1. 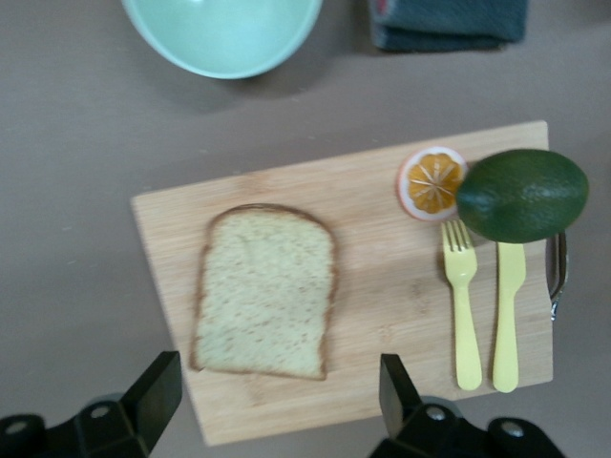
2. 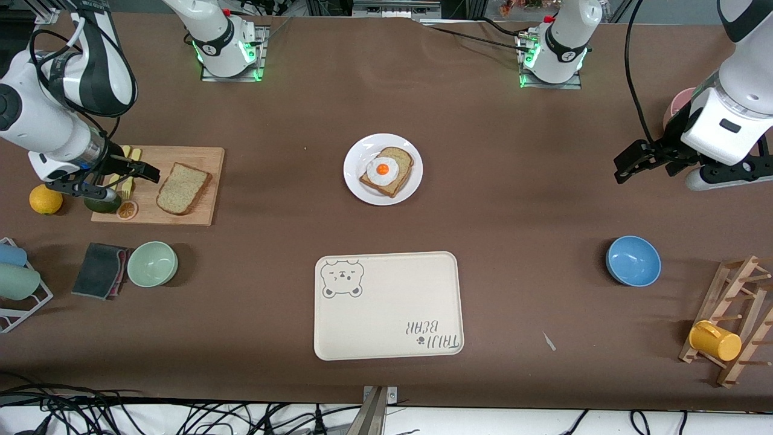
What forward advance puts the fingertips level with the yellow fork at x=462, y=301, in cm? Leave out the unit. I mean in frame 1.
14.6

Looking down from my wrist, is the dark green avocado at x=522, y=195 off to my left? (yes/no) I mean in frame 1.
No.

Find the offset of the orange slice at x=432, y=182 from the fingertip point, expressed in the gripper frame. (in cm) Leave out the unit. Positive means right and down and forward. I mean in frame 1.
(+11.0, -8.2, +13.3)

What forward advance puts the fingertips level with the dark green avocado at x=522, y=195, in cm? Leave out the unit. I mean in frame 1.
8.0

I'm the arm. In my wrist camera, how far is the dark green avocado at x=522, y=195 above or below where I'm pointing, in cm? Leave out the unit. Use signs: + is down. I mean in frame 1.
-7.4

